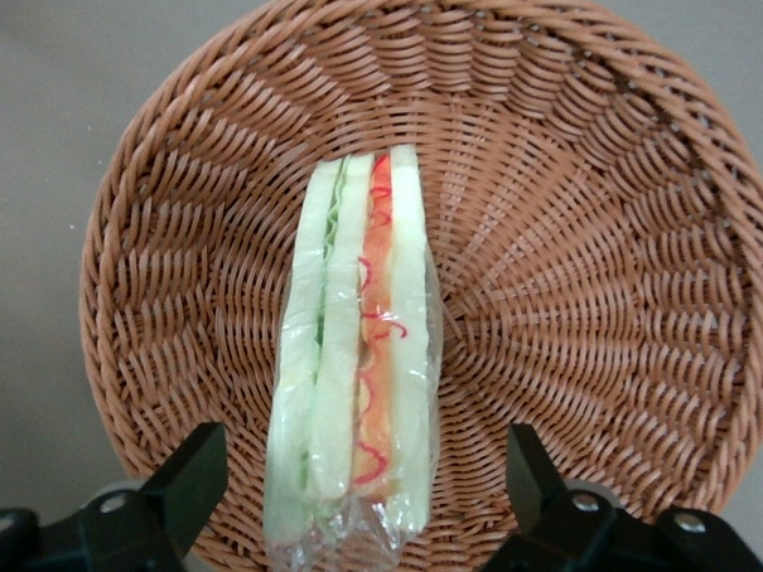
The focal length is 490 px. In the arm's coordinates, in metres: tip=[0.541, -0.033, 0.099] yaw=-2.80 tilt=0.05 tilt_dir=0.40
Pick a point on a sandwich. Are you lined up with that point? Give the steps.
Sandwich: at (361, 358)
Going straight down, the gripper lands at: (370, 432)
Gap right in the image ~ -0.002 m
Gap up in the image ~ 0.027 m
Image right, in the arm's axes = (cos(yaw), sin(yaw)) = (cos(-2.80), sin(-2.80)) = (-0.942, -0.335)
Image up, in the arm's axes = (-sin(yaw), cos(yaw)) = (0.335, -0.942)
Move = gap right * image right + gap up * image up = -0.002 * (-0.942, -0.335) + 0.027 * (0.335, -0.942) = (0.011, -0.025) m
Goal = tip + move = (0.541, -0.033) + (0.011, -0.025) = (0.552, -0.058) m
Distance to move = sqrt(0.011**2 + (-0.025)**2) = 0.027 m
Lined up (within 0.02 m)? 0.027 >= 0.02, so no
